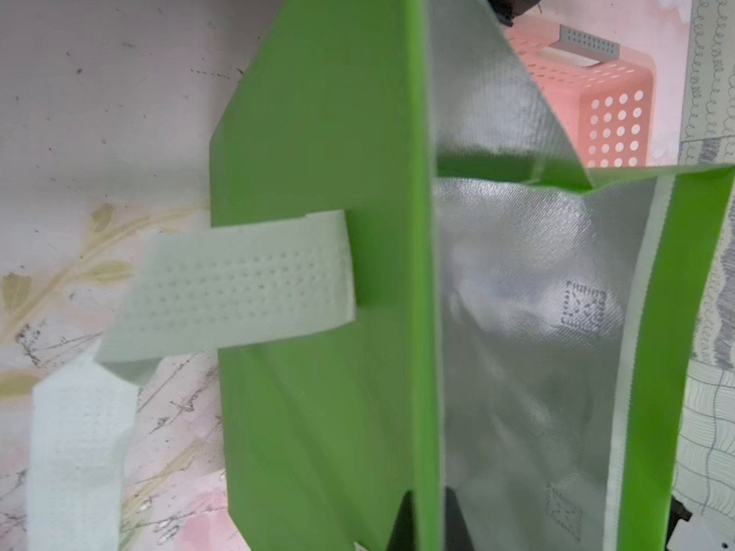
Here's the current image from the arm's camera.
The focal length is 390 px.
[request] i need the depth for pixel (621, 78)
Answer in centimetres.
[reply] It's roughly 36.7 centimetres from the lens.
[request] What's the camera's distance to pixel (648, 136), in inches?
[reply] That's 14.0 inches.
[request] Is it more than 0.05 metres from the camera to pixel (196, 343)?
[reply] Yes.
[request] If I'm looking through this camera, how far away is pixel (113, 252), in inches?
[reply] The depth is 10.6 inches.
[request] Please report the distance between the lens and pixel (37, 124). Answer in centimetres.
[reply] Depth: 24.8 centimetres.
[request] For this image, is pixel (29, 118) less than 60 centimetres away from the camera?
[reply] Yes.
